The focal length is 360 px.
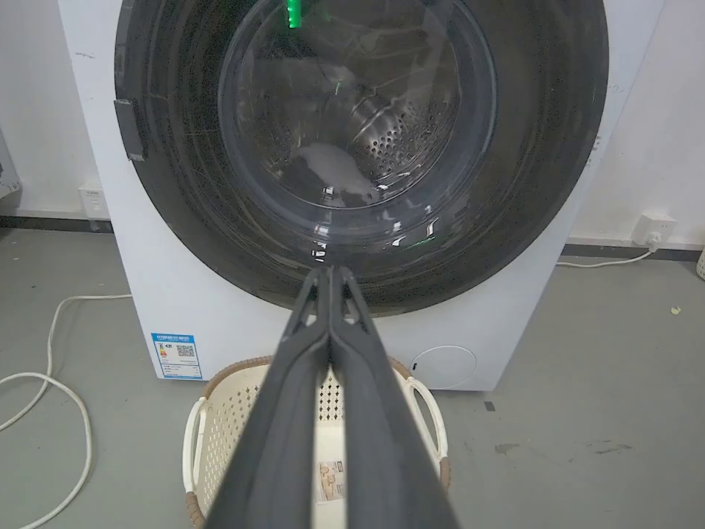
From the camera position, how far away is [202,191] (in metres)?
0.410

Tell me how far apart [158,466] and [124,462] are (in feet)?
0.179

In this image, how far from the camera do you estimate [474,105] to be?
1.355 feet

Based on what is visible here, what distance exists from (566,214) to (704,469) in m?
0.543

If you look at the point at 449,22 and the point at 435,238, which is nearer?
the point at 449,22

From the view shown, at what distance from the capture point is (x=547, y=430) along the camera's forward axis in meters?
0.653

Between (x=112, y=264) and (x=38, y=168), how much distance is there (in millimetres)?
381

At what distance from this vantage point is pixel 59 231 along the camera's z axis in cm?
106.9

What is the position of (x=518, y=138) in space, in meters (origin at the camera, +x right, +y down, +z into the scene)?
(0.175, -0.133, 0.382)

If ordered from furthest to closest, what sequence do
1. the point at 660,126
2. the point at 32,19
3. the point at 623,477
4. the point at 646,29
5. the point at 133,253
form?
the point at 660,126 → the point at 32,19 → the point at 623,477 → the point at 133,253 → the point at 646,29

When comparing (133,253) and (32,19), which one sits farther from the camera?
(32,19)

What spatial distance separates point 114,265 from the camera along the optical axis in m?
0.940

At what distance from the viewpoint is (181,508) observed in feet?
1.612

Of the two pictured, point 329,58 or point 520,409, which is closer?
point 329,58

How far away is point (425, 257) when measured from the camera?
460 millimetres

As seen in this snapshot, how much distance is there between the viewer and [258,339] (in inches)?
22.72

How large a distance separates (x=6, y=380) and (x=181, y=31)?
2.373 ft

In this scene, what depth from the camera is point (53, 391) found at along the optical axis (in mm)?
618

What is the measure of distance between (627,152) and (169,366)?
125.4cm

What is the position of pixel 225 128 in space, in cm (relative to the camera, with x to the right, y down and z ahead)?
(-14.8, -15.7, 40.6)

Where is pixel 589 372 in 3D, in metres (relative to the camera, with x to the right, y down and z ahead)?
(0.502, 0.231, 0.776)

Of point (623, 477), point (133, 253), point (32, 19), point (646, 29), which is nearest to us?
point (646, 29)

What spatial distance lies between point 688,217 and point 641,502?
98.4 centimetres
